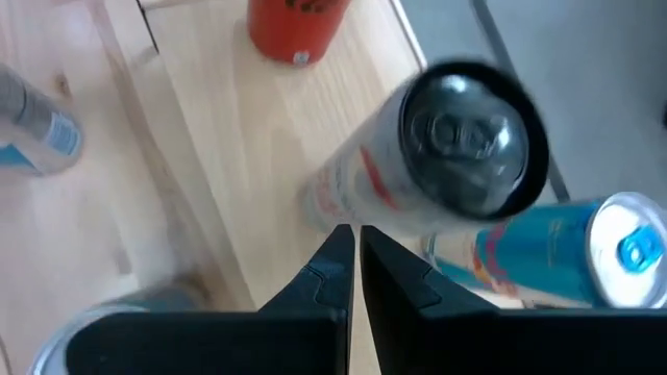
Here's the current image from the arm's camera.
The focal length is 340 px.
**I want the depth gap: how far behind the dark-topped white can located at (x=448, y=156) is the spot at pixel (x=637, y=90)? Answer in a sentence.**
Along the depth axis, the spot at pixel (x=637, y=90) lies beyond the dark-topped white can located at (x=448, y=156) by 159.1 centimeters.

**I want the depth gap: how far behind the blue can located at (x=568, y=255) is the spot at pixel (x=540, y=19)? Answer in a sentence.**
Along the depth axis, the spot at pixel (x=540, y=19) lies beyond the blue can located at (x=568, y=255) by 146.9 centimeters.

**I want the depth gap: how far behind the spot at pixel (x=493, y=97) is the spot at pixel (x=585, y=103)? Answer in a sentence.**
Along the depth axis, the spot at pixel (x=585, y=103) lies beyond the spot at pixel (x=493, y=97) by 147.9 centimeters.

**Camera distance of the spot at pixel (x=243, y=88)? Answer in a sentence.**
From the viewpoint of this photo, the spot at pixel (x=243, y=88) is 24.8 centimeters away.

**What's the camera depth reading for the spot at pixel (x=139, y=222)? Answer in a sentence.**
Looking through the camera, the spot at pixel (x=139, y=222) is about 25.6 centimeters away.

